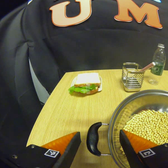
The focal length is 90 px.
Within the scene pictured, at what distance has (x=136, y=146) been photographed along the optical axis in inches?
2.64

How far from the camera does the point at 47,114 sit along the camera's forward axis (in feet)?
0.894

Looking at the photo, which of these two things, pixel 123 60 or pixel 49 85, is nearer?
pixel 123 60

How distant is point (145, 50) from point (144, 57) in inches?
2.59

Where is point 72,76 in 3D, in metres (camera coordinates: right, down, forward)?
(-0.065, -0.048, 0.505)

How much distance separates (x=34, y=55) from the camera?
57.1 centimetres

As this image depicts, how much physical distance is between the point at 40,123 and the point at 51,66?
0.519m

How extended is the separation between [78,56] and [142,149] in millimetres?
634

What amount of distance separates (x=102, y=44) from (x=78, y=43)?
16.6cm

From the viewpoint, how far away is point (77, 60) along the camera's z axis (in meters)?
0.623

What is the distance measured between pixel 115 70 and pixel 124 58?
0.443 feet

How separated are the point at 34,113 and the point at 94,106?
62.5cm

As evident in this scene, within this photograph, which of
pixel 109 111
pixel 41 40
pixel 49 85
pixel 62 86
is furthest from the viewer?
pixel 49 85

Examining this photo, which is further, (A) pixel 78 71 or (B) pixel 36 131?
(A) pixel 78 71

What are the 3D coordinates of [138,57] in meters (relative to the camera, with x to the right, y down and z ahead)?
(0.368, -0.223, 0.515)

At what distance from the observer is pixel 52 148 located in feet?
0.248

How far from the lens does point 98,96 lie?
1.044 feet

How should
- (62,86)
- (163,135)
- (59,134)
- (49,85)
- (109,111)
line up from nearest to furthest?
1. (163,135)
2. (59,134)
3. (109,111)
4. (62,86)
5. (49,85)

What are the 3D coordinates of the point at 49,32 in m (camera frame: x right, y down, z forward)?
(-0.274, -0.432, 0.516)

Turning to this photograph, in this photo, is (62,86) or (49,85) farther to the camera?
(49,85)

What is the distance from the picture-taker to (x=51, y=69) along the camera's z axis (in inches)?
25.93

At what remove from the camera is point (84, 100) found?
0.313 metres

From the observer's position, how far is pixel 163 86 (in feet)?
0.961
